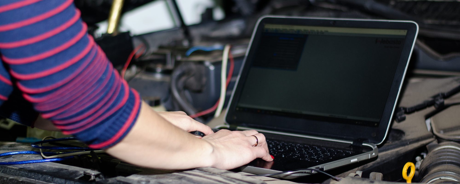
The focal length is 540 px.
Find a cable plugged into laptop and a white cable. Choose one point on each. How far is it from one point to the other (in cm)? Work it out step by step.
Cable plugged into laptop: pixel (298, 171), depth ~ 82.1 cm
White cable: pixel (223, 81), depth ~ 123.7 cm
Gap in the image plane ~ 18.9 cm
Depth gap = 123.7 - 82.1 = 41.6 cm
Total distance = sqrt(gap in the image plane**2 + depth gap**2) = sqrt(18.9**2 + 41.6**2) = 45.7 cm
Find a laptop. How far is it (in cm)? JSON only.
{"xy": [320, 89], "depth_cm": 100.3}
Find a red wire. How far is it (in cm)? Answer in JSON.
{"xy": [227, 85], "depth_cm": 126.3}
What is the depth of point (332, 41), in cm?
102.3
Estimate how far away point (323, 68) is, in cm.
101.3
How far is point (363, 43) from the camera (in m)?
0.99
